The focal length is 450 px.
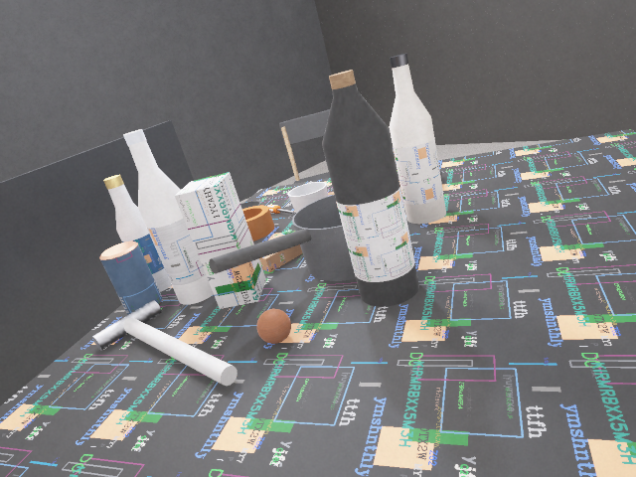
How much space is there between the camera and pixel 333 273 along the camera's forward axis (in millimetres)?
724

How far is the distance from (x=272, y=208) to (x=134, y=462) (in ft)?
2.39

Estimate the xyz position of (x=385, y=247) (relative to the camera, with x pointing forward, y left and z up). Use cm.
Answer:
(58.9, -8.8, -1.2)

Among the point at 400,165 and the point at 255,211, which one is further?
the point at 255,211

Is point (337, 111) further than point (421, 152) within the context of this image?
No

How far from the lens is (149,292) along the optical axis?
0.79m

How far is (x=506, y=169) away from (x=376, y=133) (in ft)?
1.91

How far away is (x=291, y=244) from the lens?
687 millimetres

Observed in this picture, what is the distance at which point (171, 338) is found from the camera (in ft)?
2.12

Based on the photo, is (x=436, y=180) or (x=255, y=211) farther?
(x=255, y=211)

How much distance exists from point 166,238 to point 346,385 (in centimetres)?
40.4

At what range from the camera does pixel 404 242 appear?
602 millimetres

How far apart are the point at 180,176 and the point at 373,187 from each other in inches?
40.01

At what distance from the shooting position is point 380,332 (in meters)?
0.57

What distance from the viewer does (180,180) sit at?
1.43 m

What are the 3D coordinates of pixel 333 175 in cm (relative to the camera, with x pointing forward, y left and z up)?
(57.4, -2.0, 8.1)

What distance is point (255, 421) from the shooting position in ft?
1.59
